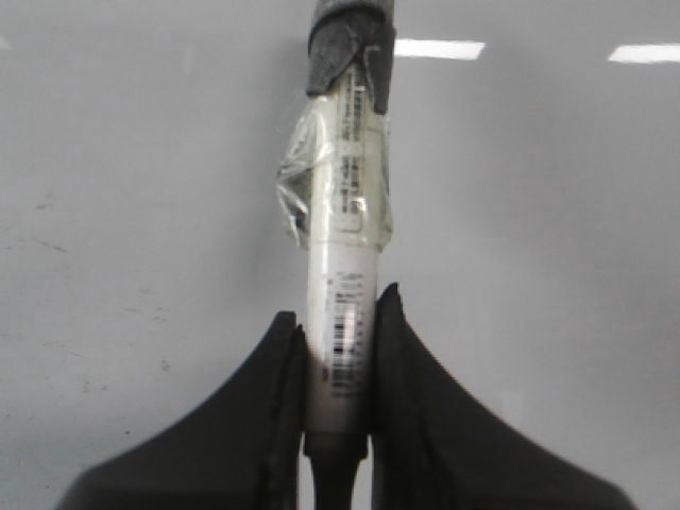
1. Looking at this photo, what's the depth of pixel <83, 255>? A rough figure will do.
approx. 17 cm
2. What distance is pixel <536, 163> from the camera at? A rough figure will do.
approx. 18 cm
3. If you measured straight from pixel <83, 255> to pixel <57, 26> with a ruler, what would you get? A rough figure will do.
approx. 7 cm
